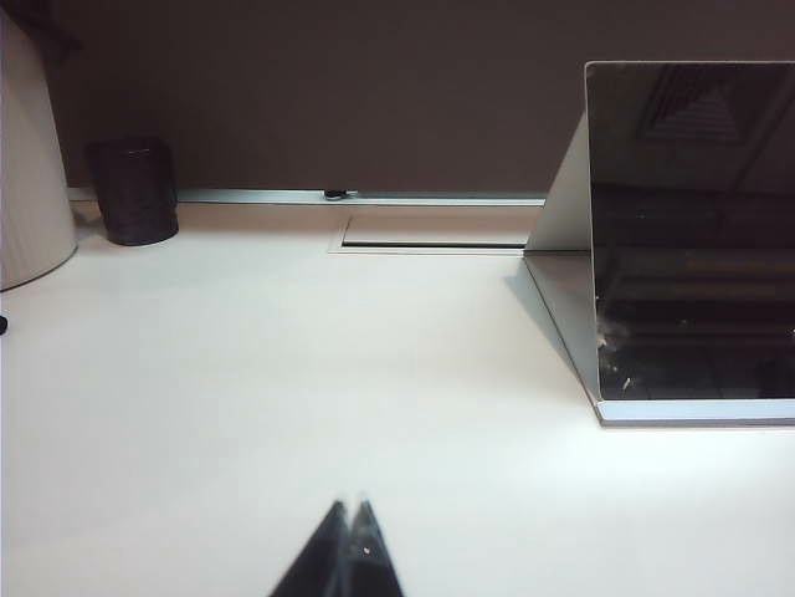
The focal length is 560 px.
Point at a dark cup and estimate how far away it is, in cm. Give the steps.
Position in the image: (133, 190)
Edges: (126, 137), (140, 245)
Size in the image = sqrt((140 - 126)^2 + (245 - 137)^2) = 109 px
True size: about 11.8 cm
Distance = focal length * true size / size in the image = 560 * 11.8 / 109 = 60.6 cm
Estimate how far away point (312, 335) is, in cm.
44.6
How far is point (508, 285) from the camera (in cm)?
52.4
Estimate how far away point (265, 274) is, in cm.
54.5
